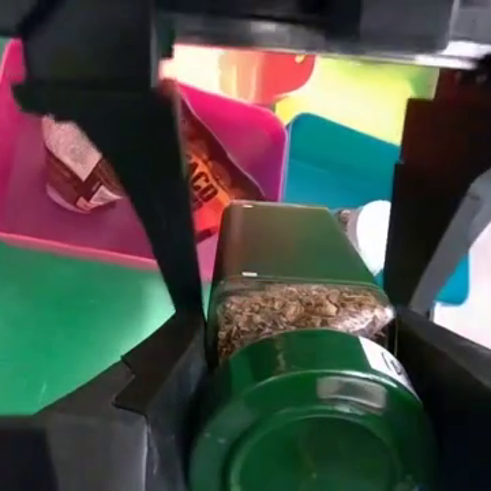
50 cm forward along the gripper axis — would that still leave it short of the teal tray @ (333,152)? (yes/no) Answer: no
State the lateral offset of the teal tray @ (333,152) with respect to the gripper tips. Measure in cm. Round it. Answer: 5 right
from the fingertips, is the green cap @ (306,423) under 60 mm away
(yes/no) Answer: yes
